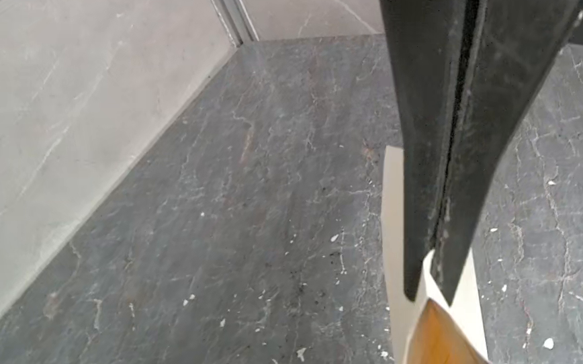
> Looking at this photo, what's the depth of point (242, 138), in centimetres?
65.8 centimetres, roughly.
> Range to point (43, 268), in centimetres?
It's 61.8 centimetres away.
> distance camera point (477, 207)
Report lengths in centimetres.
Point (477, 207) sits about 8.2 centimetres away.
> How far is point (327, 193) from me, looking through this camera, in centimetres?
Approximately 52.3 centimetres.
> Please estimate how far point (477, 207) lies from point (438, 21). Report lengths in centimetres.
roughly 3.4 centimetres
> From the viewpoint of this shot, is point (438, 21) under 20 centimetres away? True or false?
True.
